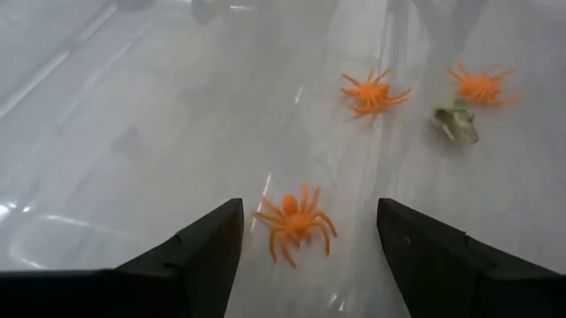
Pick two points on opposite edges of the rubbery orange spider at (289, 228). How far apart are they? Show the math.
Actual size: about 2.3 cm
Edges: (269, 236), (326, 215)
Apparent size = sqrt((326 - 269)^2 + (236 - 215)^2) = 61 px
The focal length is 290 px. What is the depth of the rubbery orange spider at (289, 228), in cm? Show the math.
Depth = focal length * actual size / apparent size = 290 * 2.3 / 61 = 10.9 cm
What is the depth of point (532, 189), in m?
0.11
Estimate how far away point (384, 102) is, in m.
0.14
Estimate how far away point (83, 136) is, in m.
0.14
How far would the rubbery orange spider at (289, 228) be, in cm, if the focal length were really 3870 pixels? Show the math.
Depth = focal length * actual size / apparent size = 3870 * 2.3 / 61 = 145.9 cm
